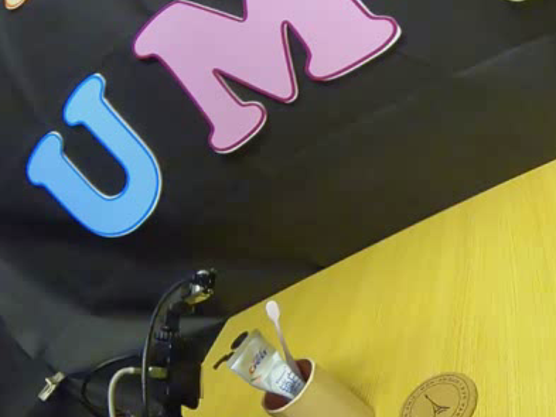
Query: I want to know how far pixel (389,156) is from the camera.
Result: 71.9 cm
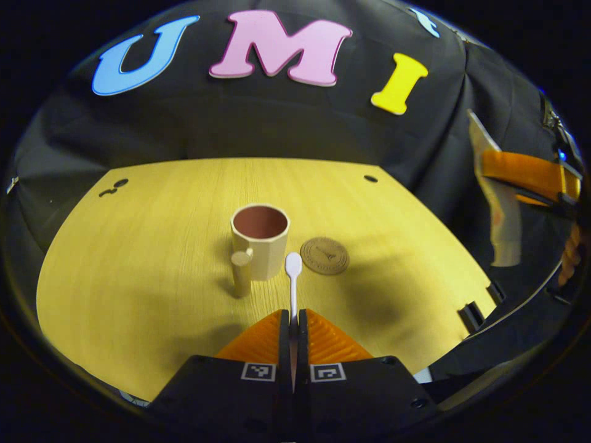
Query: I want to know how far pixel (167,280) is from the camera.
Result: 24.4 cm
